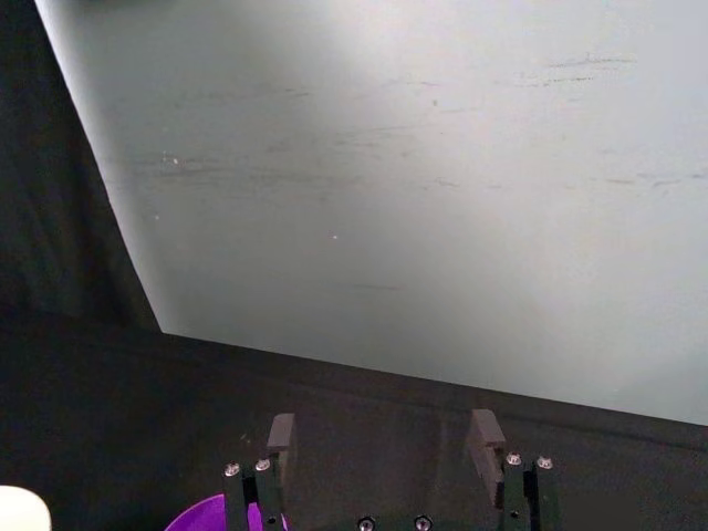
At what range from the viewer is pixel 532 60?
0.553 meters

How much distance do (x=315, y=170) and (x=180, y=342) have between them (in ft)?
1.152

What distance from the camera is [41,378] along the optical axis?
1.615ft

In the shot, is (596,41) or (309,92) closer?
(596,41)

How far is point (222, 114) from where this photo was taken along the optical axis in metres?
0.754

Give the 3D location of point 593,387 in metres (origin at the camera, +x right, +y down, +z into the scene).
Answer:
(0.388, 0.197, 0.698)

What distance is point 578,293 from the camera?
2.122 ft

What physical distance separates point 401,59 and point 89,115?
2.167 ft

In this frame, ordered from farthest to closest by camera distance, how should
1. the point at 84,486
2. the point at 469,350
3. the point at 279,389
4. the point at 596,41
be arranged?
1. the point at 469,350
2. the point at 596,41
3. the point at 279,389
4. the point at 84,486

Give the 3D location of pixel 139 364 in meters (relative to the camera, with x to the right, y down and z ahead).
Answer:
(-0.244, 0.113, 0.496)

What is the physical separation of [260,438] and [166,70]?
26.67 inches

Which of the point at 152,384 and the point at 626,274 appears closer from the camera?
the point at 152,384

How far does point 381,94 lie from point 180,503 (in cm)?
56.1

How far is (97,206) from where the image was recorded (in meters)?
0.821

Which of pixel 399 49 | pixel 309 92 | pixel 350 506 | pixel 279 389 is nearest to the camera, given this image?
pixel 350 506

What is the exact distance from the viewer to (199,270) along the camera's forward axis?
92.0 cm

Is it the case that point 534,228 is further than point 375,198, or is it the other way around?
point 375,198

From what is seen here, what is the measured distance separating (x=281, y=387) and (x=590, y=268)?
18.55 inches

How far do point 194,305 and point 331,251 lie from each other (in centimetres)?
39.1

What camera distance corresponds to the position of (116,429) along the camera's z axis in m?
0.409

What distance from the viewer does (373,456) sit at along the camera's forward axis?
355 mm

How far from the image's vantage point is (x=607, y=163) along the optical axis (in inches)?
22.37

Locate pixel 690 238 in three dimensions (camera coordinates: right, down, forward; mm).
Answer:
(445, -37, 569)
